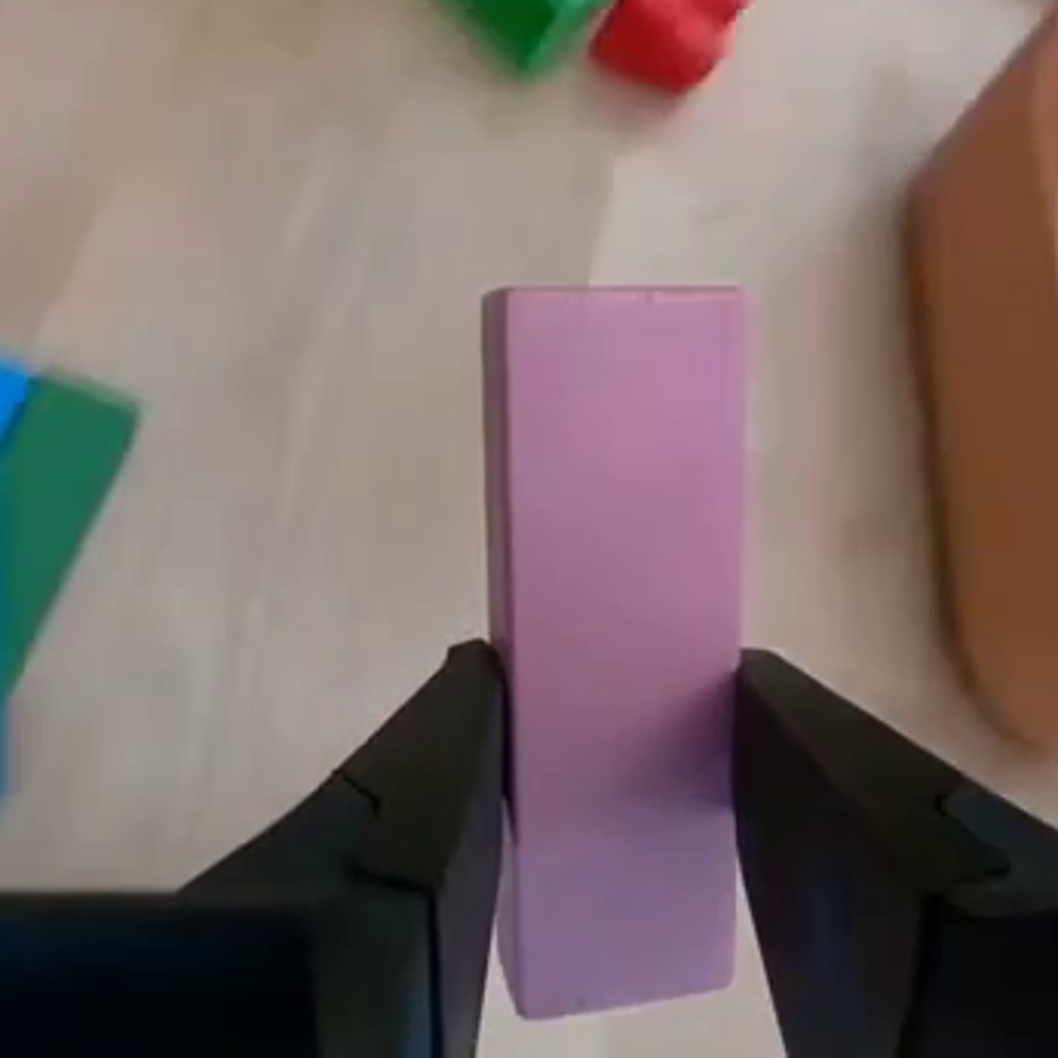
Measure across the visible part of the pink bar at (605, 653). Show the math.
True size ≈ 2.4 cm
Opposite edges: (504, 653), (737, 653)
Size in pixels = 737 - 504 = 233 px
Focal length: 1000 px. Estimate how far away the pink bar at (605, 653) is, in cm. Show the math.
Depth = focal length × true size / size in pixels = 1000 × 2.4 / 233 = 10.3 cm
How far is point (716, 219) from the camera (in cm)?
34.5
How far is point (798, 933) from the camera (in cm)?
8.1
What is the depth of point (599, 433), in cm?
9.5
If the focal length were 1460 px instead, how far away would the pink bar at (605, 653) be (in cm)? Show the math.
Depth = focal length × true size / size in pixels = 1460 × 2.4 / 233 = 15.0 cm
